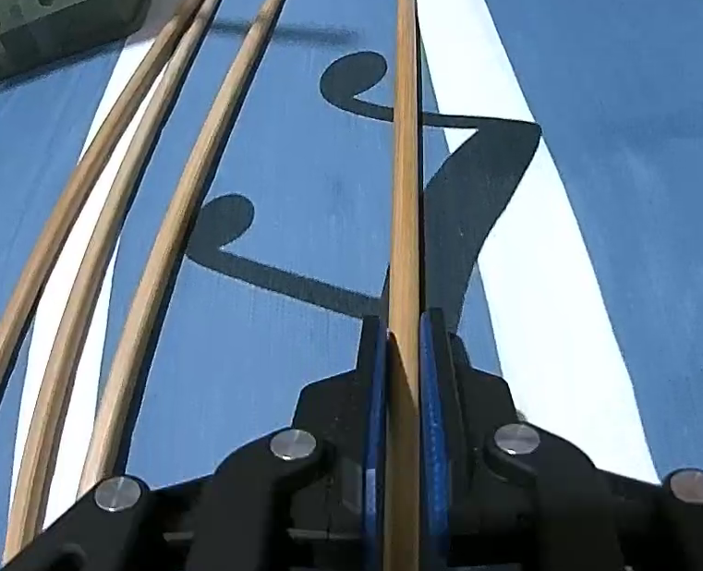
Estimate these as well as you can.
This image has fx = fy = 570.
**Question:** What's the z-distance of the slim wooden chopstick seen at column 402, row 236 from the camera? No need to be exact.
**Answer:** 14 centimeters

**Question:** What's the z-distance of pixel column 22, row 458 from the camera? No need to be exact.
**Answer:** 13 centimeters

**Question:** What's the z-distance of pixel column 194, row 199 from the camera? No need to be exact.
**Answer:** 17 centimeters

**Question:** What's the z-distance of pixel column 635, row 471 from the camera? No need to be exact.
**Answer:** 11 centimeters

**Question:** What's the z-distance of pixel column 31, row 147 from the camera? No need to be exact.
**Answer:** 20 centimeters

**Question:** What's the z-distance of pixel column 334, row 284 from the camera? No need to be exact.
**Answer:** 15 centimeters

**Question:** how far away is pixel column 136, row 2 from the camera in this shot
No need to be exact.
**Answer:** 23 centimeters

